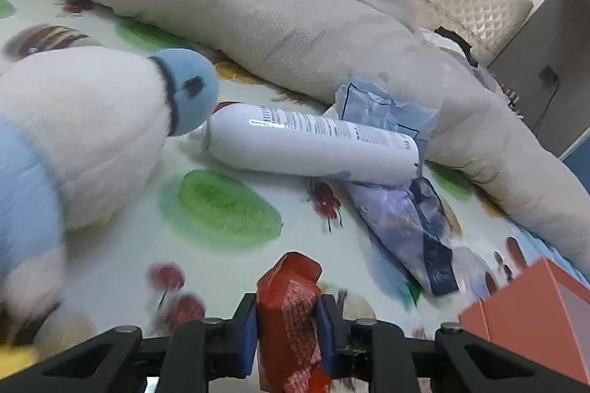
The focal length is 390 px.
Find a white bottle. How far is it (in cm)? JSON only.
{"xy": [247, 136], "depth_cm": 31.3}
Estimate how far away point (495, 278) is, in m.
0.481
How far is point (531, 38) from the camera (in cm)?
155.5
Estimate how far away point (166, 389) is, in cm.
6.8
